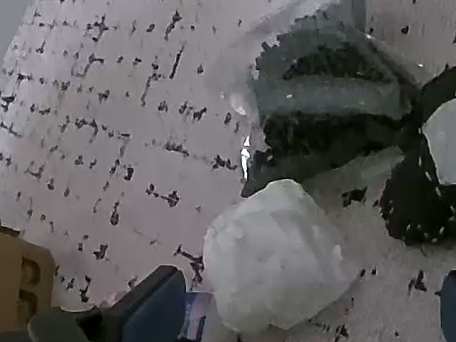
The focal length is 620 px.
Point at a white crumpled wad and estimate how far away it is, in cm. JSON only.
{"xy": [275, 269], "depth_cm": 17.9}
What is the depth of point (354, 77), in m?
0.20
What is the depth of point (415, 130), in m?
0.18
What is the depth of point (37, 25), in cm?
44.6
